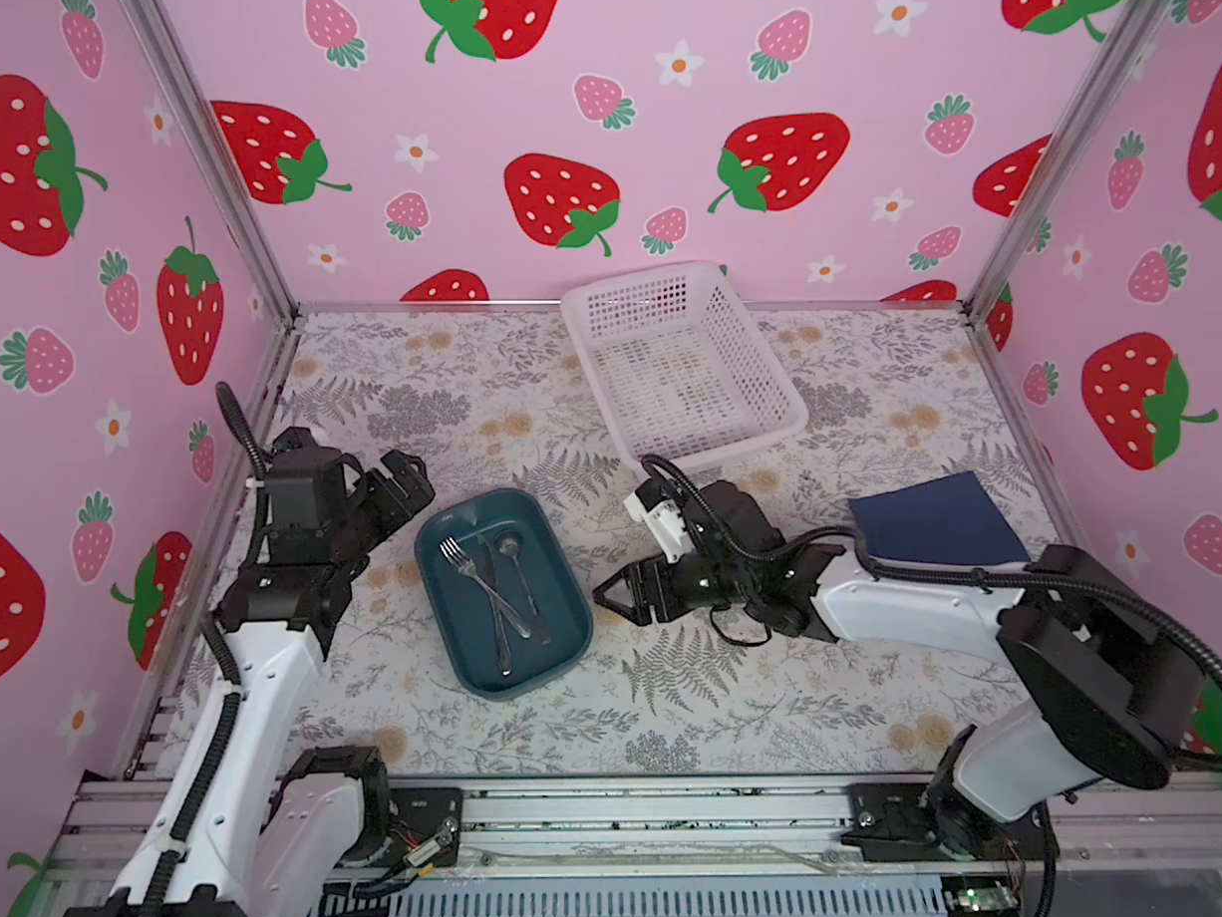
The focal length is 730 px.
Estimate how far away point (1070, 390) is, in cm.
104.7
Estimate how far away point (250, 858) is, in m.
0.436
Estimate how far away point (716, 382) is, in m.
1.135
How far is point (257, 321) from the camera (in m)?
1.210
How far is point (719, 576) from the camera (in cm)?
73.5
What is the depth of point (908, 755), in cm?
80.1
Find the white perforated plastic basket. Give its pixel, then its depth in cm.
(682, 377), 113.8 cm
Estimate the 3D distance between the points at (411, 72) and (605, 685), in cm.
81.3
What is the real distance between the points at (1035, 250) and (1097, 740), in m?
0.881
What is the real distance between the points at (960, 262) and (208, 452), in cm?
121.8
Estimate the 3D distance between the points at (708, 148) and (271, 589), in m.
0.817
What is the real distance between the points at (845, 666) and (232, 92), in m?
1.077
